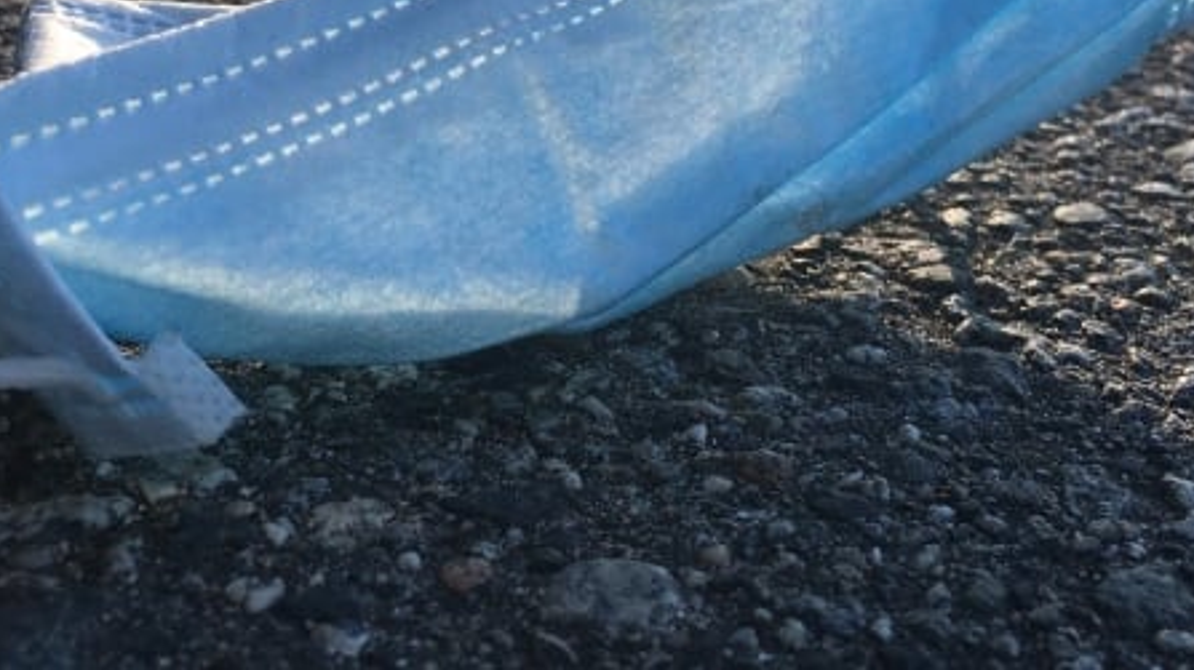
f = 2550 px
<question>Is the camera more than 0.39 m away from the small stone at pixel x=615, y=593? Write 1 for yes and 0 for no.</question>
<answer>0</answer>
